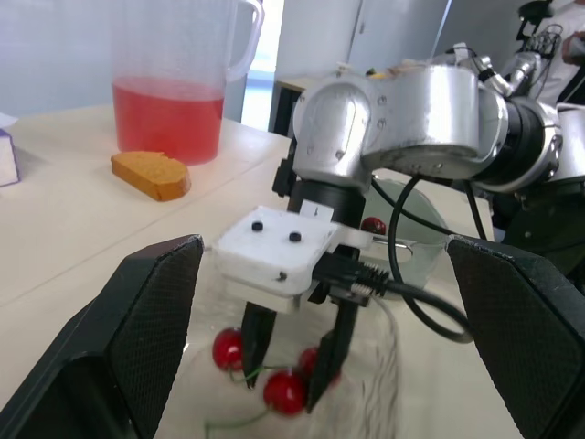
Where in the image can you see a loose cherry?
(373, 225)

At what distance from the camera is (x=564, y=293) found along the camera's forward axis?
0.211ft

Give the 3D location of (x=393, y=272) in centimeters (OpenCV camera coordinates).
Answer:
(7.2, 3.6, 25.7)

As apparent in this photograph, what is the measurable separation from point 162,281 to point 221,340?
19.7 centimetres

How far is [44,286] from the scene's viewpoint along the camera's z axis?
0.297m

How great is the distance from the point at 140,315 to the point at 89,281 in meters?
0.293

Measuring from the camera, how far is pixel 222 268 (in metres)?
0.159

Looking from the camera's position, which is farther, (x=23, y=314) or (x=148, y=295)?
(x=23, y=314)

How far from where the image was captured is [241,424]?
0.227 m

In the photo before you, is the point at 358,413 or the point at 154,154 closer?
the point at 358,413

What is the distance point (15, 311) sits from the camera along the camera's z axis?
270mm

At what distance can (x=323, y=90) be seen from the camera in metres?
0.216

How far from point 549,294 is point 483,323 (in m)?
0.020

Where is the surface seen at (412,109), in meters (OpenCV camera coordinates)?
(0.065, -0.060, 0.193)

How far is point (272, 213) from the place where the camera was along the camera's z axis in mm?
191

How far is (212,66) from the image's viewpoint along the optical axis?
0.535 metres

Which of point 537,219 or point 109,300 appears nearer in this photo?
point 109,300
